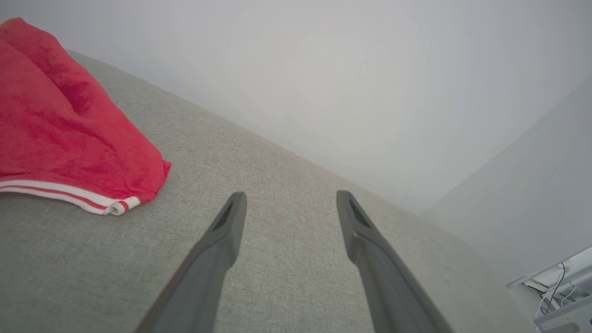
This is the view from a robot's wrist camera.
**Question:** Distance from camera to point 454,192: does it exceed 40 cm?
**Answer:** Yes

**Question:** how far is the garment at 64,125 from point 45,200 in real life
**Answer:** 6.1 cm

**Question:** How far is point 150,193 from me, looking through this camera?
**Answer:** 19.6 cm

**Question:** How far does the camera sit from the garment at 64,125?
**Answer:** 17.6 cm

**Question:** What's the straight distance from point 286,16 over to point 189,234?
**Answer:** 40.8 cm

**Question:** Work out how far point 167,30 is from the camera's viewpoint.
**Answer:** 42.0 cm

